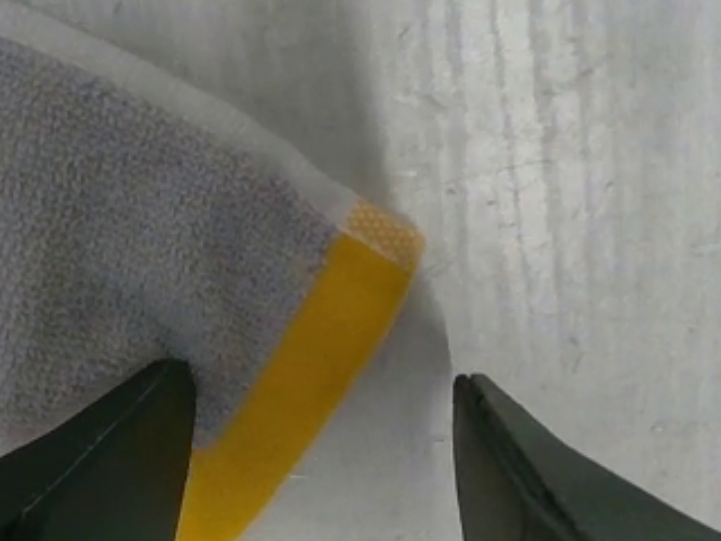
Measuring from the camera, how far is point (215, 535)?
0.167 metres

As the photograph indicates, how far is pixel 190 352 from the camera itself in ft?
0.481

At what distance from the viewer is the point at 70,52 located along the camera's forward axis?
0.129m

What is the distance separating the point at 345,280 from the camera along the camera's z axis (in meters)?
0.145

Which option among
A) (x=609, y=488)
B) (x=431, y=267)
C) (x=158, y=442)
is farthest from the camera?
(x=431, y=267)

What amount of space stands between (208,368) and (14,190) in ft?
0.137

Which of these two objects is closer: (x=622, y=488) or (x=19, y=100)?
(x=622, y=488)

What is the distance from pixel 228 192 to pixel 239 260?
0.011 metres

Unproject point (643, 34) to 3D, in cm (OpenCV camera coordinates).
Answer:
(4.4, -3.7, 14.0)

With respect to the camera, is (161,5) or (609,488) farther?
(161,5)

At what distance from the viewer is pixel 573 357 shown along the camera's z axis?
16.2 centimetres

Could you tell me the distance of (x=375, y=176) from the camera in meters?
0.144

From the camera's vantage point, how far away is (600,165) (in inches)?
5.82

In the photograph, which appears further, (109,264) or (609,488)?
(109,264)

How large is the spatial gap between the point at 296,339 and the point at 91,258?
0.036 metres

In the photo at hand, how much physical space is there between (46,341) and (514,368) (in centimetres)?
8.1

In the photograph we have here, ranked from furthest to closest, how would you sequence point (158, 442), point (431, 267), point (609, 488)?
point (431, 267) > point (158, 442) > point (609, 488)

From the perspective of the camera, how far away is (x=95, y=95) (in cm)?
13.0

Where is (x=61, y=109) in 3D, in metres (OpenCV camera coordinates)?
(-0.044, -0.024, 0.130)

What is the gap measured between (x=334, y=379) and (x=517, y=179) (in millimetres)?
46

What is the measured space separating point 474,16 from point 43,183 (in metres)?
0.070

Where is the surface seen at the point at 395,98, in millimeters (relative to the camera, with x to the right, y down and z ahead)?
(5, -27, 140)

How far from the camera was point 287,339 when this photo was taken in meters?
0.148
